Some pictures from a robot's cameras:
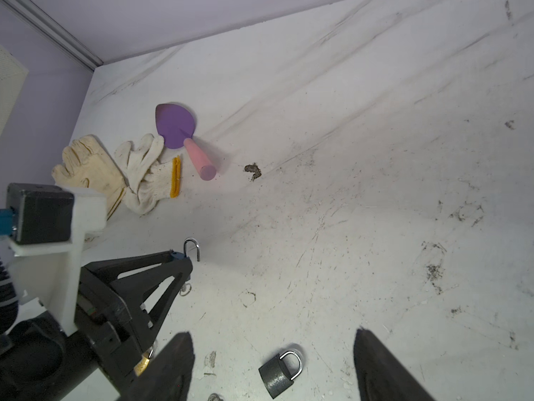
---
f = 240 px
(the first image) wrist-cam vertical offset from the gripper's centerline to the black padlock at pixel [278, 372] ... down 18.5 centimeters
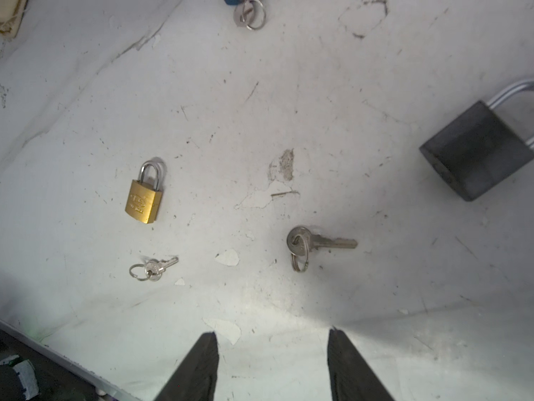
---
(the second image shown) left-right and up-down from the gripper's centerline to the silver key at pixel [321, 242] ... right 3.1 centimeters, then up 0.7 centimeters
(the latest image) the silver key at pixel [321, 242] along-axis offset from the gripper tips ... 5.4 centimeters
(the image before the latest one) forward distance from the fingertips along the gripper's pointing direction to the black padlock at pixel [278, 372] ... 9.7 centimeters
